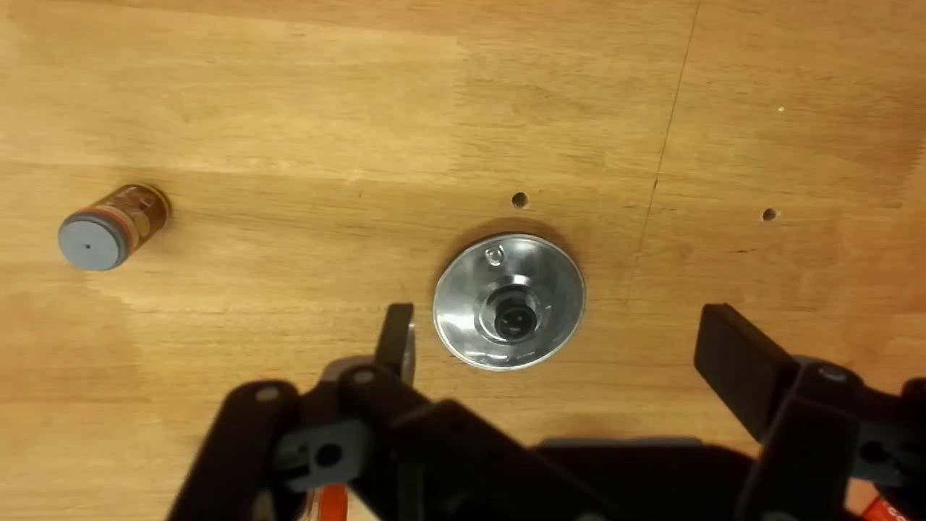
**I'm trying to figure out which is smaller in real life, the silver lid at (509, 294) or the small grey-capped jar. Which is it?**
small grey-capped jar

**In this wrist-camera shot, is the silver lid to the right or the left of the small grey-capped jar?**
right

